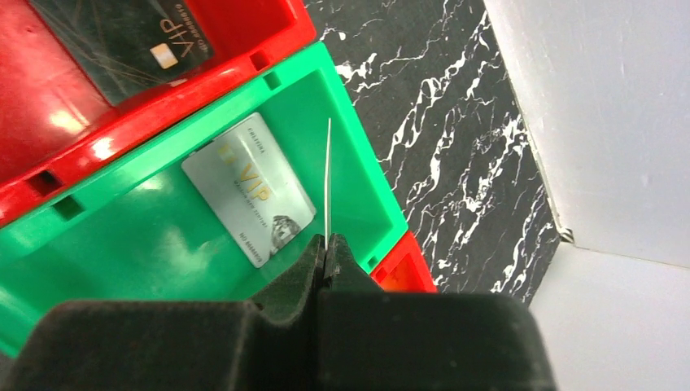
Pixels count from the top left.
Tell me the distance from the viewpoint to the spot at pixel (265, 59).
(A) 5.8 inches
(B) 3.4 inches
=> A
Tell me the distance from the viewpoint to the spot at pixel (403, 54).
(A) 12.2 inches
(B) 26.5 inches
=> A
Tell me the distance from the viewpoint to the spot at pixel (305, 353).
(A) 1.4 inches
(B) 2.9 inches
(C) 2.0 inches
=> C
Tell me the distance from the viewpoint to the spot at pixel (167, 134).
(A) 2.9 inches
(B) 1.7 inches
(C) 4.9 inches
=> C
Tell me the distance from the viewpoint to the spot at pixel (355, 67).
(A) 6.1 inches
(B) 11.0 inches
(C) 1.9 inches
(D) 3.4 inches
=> B
